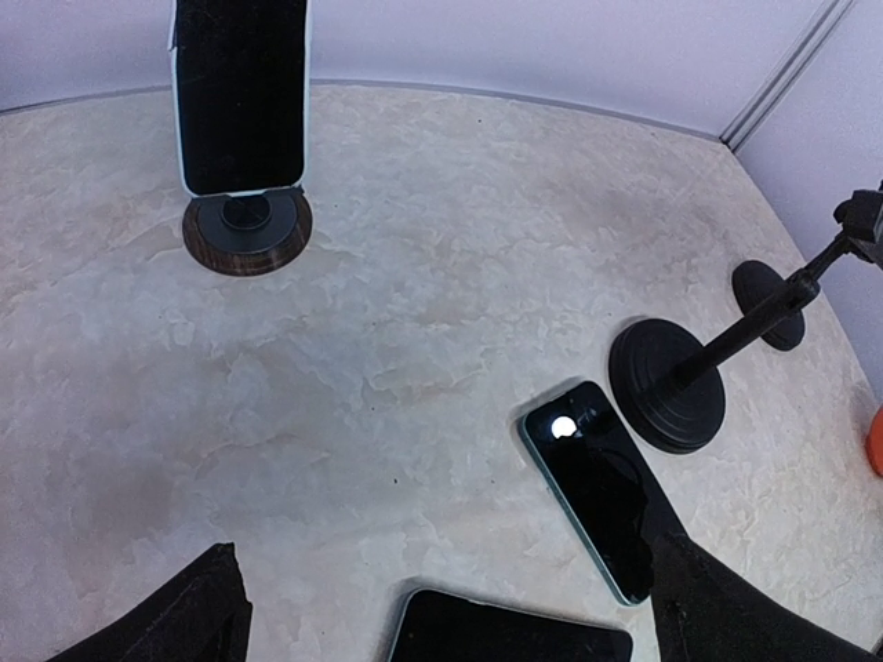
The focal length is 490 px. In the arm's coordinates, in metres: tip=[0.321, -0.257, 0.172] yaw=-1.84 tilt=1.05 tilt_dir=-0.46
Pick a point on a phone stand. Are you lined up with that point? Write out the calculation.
Phone stand: at (667, 382)
Spot straight below the gripper: (354, 591)
Gap right in the image ~ 0.224 m
Gap up in the image ~ 0.141 m
Image right, in the arm's axes = (cos(yaw), sin(yaw)) = (cos(-1.84), sin(-1.84)) = (-0.266, -0.964)
Image up, in the arm's axes = (-sin(yaw), cos(yaw)) = (0.964, -0.266)
Move = gap right * image right + gap up * image up = 0.224 * (-0.266, -0.964) + 0.141 * (0.964, -0.266) = (0.076, -0.253) m
Target = tip + move = (0.321, -0.257) + (0.076, -0.253) = (0.397, -0.510) m
Length of the move = sqrt(0.076**2 + (-0.253)**2) = 0.264 m
Lined up (within 0.02 m)? 0.264 >= 0.02, so no
